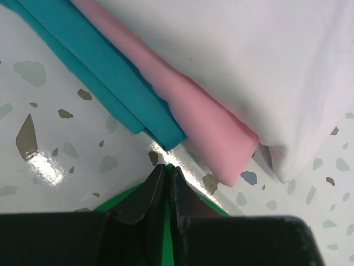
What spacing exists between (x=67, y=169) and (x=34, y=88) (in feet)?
0.207

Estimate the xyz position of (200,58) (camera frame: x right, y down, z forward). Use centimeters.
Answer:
(1.0, -3.9, 11.0)

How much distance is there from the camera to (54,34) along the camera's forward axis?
0.133 m

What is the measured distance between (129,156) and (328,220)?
21.7 centimetres

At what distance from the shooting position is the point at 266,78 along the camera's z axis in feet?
0.399

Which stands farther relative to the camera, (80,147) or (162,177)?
(80,147)

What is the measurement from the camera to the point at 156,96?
0.154 metres

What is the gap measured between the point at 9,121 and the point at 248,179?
0.197 m

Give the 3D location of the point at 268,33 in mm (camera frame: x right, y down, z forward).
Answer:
(50, -58, 122)

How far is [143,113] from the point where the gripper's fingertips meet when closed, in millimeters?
43

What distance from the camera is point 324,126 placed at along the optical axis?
184mm

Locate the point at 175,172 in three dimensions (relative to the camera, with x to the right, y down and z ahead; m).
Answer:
(-0.003, 0.022, 0.128)

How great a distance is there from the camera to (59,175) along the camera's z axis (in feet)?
0.524

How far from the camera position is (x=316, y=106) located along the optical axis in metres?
0.165

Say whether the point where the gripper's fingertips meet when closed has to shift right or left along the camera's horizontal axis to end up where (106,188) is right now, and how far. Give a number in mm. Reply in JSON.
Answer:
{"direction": "left", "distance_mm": 50}

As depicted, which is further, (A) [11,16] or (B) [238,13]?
(A) [11,16]

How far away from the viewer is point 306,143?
7.08 inches

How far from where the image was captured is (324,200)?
0.223 metres

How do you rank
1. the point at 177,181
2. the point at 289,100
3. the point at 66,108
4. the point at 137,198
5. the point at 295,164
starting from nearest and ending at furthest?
1. the point at 137,198
2. the point at 177,181
3. the point at 289,100
4. the point at 66,108
5. the point at 295,164

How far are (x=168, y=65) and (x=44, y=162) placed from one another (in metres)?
0.115

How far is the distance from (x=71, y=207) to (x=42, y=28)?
127 mm

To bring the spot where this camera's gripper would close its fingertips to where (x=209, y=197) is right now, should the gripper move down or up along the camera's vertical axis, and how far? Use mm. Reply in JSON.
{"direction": "down", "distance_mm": 31}

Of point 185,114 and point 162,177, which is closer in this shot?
point 162,177

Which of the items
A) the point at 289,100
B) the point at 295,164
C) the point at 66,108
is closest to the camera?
the point at 289,100

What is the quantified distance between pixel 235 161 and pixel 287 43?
8.3 cm

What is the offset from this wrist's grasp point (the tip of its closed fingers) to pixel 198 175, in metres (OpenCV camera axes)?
(0.023, 0.011, 0.039)

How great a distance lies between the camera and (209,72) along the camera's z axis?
0.374 ft
